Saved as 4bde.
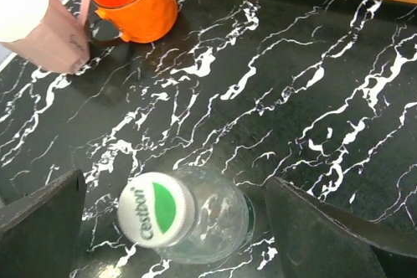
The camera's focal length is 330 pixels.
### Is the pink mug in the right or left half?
Left.

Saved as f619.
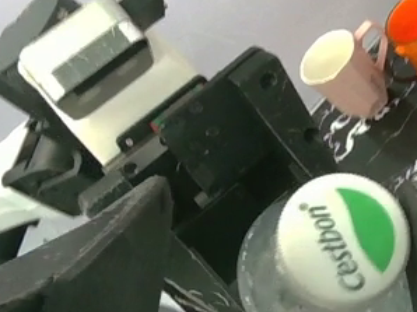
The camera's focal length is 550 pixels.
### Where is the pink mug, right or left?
Right.

